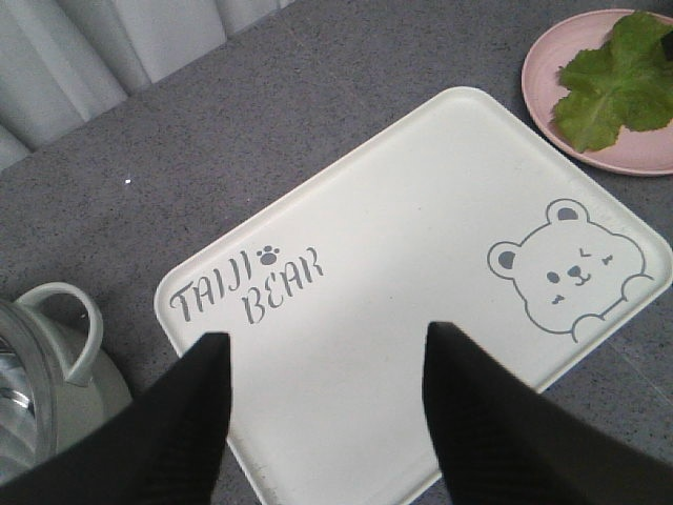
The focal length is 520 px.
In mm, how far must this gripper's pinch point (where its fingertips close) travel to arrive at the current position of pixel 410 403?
308

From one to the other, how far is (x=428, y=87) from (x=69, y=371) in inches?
16.60

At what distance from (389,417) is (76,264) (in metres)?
0.323

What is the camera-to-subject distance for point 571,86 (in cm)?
51.8

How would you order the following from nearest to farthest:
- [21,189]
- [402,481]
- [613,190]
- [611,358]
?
[402,481], [611,358], [613,190], [21,189]

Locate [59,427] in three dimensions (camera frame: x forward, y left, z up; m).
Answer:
(0.299, 0.152, -0.113)

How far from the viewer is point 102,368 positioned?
0.380 m

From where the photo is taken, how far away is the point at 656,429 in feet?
1.244

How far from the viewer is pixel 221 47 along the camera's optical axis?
0.617 m

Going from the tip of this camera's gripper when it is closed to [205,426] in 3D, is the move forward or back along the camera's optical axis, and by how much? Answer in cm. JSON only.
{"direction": "back", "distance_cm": 2.5}

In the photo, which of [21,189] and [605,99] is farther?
[21,189]

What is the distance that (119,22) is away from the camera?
0.534m

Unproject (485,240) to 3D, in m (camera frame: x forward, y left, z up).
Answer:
(0.459, -0.140, -0.010)

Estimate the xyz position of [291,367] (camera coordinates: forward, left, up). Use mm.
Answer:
(427, 27, -113)

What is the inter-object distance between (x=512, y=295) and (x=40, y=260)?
43.7 cm

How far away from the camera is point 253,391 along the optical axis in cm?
42.1

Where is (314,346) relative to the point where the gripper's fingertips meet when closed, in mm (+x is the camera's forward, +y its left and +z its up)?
(312, 9, -67)

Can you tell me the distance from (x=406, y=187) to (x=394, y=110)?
9.8 centimetres

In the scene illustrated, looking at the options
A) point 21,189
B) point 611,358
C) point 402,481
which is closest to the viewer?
point 402,481

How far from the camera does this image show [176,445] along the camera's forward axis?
3.10 inches

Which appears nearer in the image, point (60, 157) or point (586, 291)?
point (586, 291)

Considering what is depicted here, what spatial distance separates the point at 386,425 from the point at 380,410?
11mm

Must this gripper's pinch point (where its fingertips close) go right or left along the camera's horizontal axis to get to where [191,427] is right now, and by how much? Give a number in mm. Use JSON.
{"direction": "left", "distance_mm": 23}

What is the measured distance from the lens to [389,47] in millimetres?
585

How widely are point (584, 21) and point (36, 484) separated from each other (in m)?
0.614

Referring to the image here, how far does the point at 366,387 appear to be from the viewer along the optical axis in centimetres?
41.2
